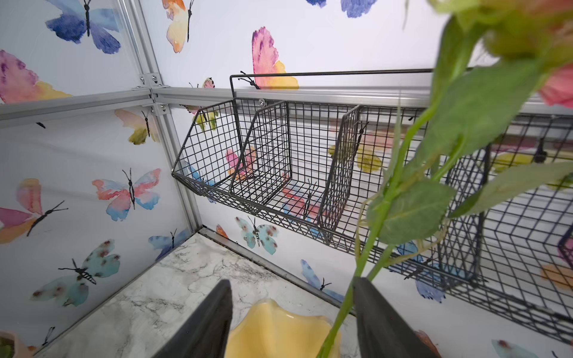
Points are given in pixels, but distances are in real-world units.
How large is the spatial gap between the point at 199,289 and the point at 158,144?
0.369 meters

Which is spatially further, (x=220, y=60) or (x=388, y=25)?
(x=220, y=60)

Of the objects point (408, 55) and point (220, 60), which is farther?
point (220, 60)

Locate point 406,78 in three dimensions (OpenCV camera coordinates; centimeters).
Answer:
(14.8, -11.6, 25.1)

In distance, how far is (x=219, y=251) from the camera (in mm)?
572

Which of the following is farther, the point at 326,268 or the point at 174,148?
the point at 174,148

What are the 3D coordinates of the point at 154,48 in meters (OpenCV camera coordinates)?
(-0.308, -0.278, 0.459)

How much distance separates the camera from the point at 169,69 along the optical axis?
1.513ft

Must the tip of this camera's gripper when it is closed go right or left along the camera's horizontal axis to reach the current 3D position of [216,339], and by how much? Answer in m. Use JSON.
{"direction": "left", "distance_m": 0.029}

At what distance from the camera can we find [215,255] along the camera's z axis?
22.09 inches

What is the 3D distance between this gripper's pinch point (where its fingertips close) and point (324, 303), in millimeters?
414

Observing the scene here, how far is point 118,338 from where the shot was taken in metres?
0.393

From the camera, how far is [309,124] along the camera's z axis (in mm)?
328

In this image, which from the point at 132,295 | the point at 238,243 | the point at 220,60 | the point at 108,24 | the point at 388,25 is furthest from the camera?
the point at 238,243

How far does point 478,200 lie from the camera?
0.118 metres

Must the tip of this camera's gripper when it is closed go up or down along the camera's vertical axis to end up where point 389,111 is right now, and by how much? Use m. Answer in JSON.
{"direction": "up", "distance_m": 0.129}

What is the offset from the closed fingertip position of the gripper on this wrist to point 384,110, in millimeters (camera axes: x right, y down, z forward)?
(123, -131, 160)

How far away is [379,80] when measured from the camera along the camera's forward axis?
26.6 centimetres

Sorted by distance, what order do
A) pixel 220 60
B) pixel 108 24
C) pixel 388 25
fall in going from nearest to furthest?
pixel 388 25, pixel 220 60, pixel 108 24

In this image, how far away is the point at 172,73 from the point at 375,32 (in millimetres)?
435

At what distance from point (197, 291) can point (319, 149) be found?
0.421 meters

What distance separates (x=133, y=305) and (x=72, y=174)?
29.6cm

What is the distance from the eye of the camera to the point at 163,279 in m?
0.501

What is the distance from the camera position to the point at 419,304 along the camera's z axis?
14.02 inches

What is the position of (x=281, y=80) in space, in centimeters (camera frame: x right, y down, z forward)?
(-1.1, -15.3, 33.9)

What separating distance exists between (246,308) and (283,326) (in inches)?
10.94

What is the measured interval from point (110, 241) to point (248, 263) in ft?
1.134
